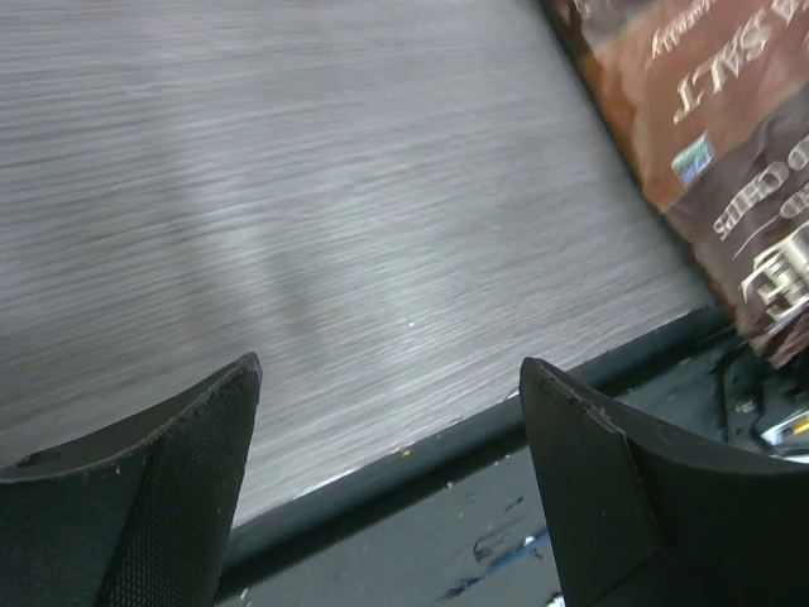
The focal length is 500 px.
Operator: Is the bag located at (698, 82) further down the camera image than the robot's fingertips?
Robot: Nope.
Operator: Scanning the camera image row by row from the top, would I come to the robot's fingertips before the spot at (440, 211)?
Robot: Nope.
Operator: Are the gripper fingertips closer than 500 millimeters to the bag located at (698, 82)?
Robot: Yep.
